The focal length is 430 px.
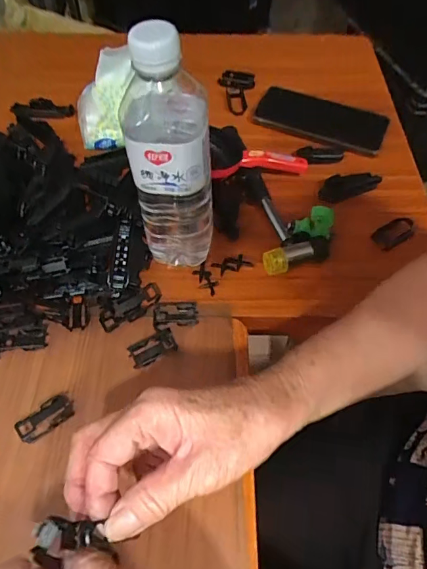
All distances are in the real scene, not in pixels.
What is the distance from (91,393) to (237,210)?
0.23m

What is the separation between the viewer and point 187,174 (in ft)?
1.07

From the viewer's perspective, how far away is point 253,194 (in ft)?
1.54

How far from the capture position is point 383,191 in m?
0.49

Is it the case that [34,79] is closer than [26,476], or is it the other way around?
[26,476]

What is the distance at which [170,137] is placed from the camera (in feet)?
1.20

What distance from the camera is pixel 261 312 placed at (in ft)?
1.33

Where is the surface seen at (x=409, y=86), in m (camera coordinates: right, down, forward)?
(0.518, -0.524, 1.142)

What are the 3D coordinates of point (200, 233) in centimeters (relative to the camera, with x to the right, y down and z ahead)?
(-1.2, -4.6, 38.9)

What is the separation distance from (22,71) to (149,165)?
49.0cm

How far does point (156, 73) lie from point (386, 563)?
15.99 inches

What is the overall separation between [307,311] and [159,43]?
25.4cm

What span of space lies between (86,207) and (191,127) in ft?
0.55

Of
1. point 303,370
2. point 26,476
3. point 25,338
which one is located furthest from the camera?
point 25,338

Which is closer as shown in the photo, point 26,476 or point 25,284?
point 26,476

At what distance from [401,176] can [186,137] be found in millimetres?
278

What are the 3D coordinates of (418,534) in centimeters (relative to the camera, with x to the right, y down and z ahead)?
(15.2, 18.6, 32.1)

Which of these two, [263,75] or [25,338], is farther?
[263,75]

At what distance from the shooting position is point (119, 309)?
0.39 m

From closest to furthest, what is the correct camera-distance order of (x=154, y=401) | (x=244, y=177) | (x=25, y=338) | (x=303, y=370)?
(x=154, y=401) < (x=303, y=370) < (x=25, y=338) < (x=244, y=177)

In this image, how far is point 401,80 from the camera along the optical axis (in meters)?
1.17

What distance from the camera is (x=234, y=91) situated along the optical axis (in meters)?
0.57

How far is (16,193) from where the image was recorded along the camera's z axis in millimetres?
443
